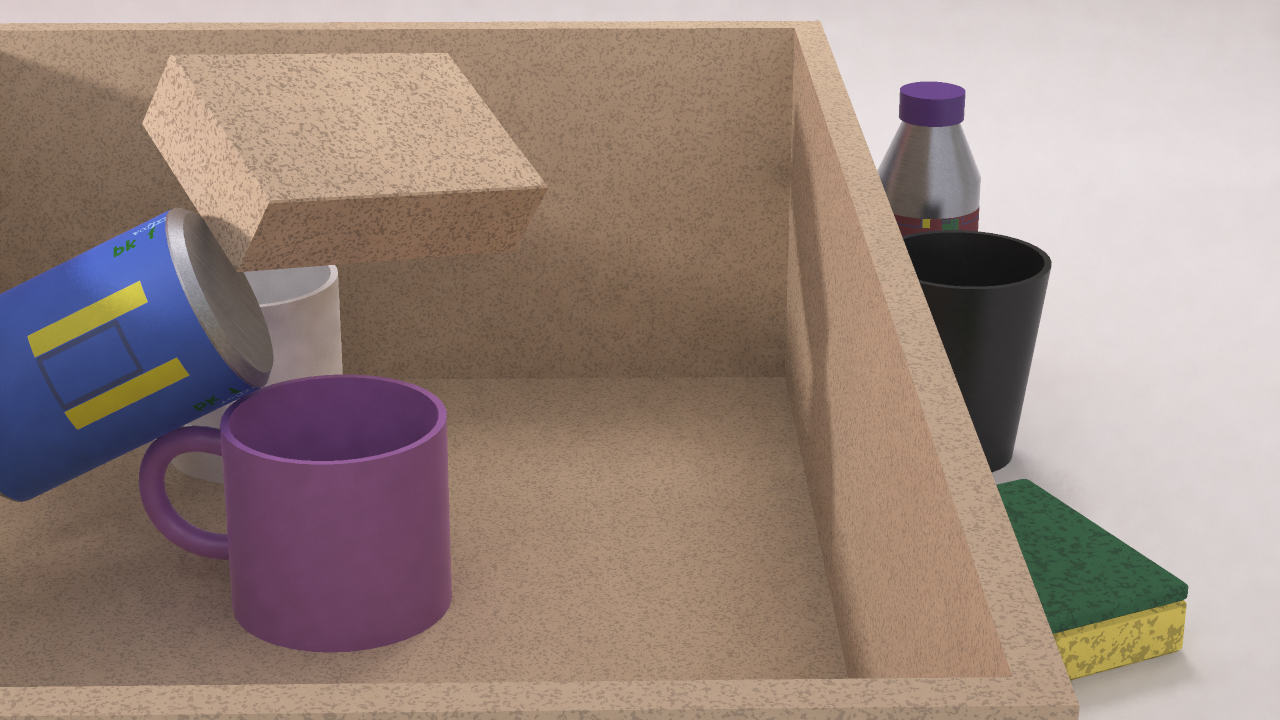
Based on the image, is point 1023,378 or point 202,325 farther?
point 1023,378

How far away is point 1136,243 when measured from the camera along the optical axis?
1.321 m

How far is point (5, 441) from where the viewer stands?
882 millimetres

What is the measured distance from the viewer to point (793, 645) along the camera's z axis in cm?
89.8

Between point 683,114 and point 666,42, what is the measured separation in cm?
3.4

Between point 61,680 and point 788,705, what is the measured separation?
1.377ft

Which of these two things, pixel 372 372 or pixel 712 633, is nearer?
pixel 712 633

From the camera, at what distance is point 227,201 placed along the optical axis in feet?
2.966

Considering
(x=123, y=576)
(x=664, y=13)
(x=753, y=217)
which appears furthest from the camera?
(x=664, y=13)

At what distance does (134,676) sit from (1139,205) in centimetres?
71.7

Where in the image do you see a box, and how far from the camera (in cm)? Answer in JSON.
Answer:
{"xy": [341, 158], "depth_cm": 92.3}

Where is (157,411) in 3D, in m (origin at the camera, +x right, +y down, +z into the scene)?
(-0.176, 0.019, 0.887)

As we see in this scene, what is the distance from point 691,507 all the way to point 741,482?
3.3cm

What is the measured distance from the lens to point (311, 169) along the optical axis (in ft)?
2.984

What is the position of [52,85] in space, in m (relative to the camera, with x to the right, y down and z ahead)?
(-0.260, -0.121, 1.075)

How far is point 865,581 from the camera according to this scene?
821 mm

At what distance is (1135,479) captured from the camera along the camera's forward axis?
3.414 feet

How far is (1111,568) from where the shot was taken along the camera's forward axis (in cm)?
90.2
